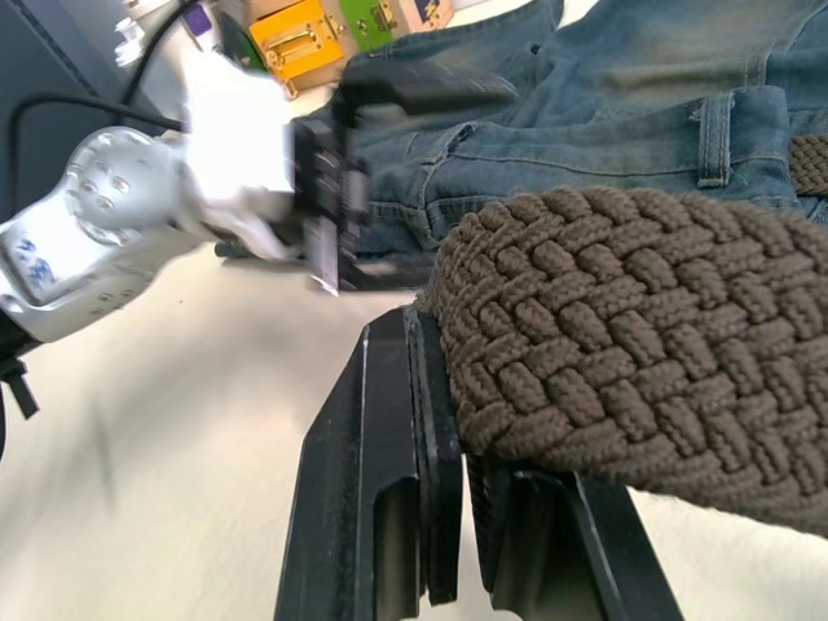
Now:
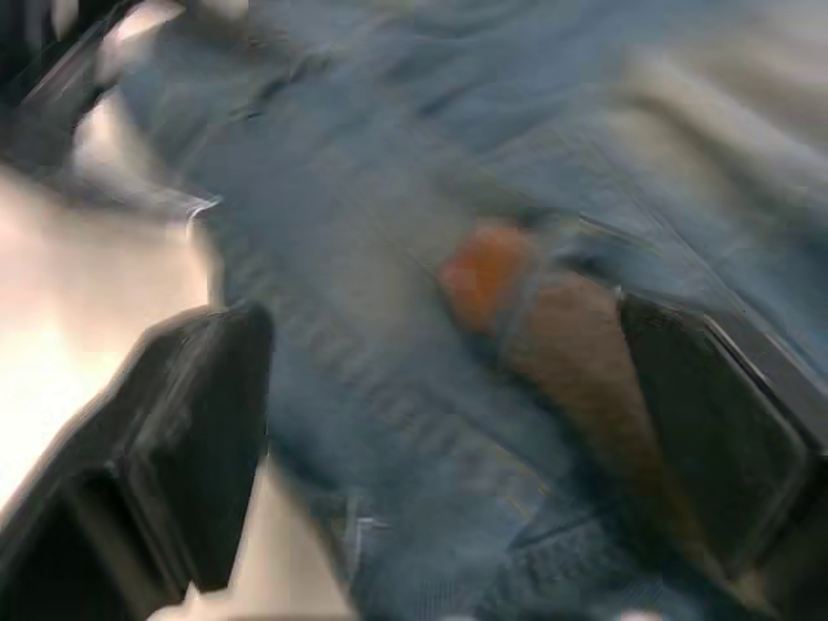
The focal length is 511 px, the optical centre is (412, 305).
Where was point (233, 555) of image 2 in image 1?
on the gripper
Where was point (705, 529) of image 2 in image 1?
on the gripper
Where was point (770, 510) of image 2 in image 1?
on the gripper
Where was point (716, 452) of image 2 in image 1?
on the gripper
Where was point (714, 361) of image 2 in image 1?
on the gripper
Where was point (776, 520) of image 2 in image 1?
on the gripper
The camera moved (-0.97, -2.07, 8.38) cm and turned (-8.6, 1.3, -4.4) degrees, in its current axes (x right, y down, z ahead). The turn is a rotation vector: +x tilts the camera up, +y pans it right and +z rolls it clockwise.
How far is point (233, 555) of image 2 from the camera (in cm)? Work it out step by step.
In image 1: it moves with the camera, so can't triangulate
Depth ≈ 7.3 cm
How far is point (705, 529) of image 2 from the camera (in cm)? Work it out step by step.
In image 1: it moves with the camera, so can't triangulate
Depth ≈ 7.4 cm
